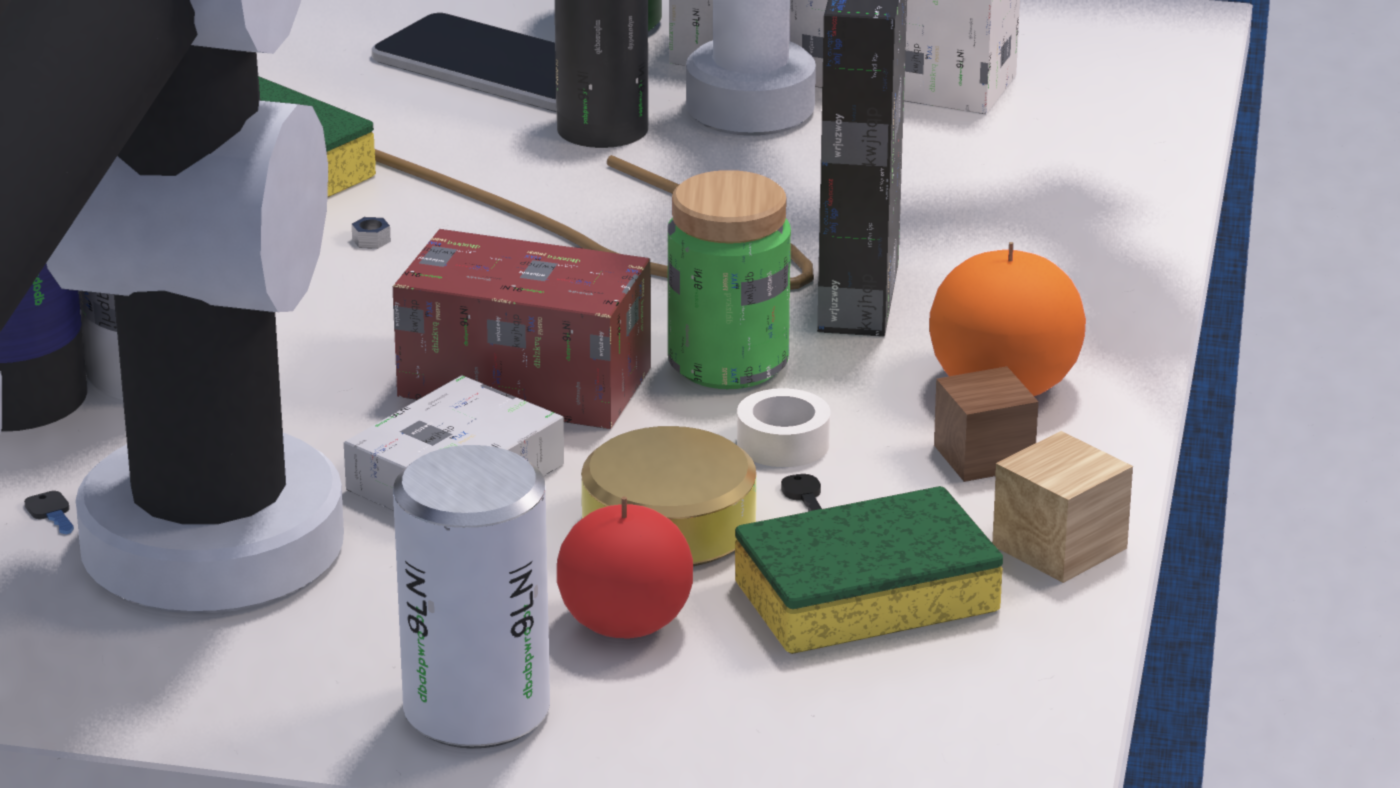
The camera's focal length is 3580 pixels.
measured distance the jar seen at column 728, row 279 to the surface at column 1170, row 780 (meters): 0.9
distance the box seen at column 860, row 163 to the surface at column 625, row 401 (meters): 0.2
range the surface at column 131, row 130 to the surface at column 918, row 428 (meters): 0.5
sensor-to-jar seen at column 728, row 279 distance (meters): 1.8
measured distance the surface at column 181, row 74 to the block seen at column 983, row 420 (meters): 0.4
